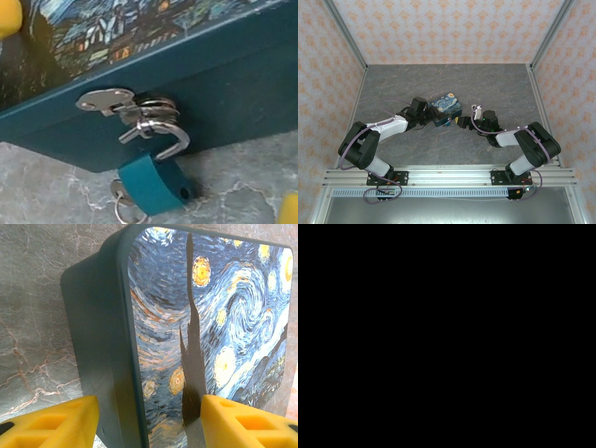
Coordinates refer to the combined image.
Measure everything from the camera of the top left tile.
Length of the straight line joining the hasp at [120, 102] and the padlock at [151, 186] (cm)? Answer: 4.8 centimetres
What's the grasp width for the padlock at [151, 186] (cm)? Answer: 2.4 centimetres
whats closer to the camera the hasp at [120, 102] or the padlock at [151, 186] Answer: the hasp
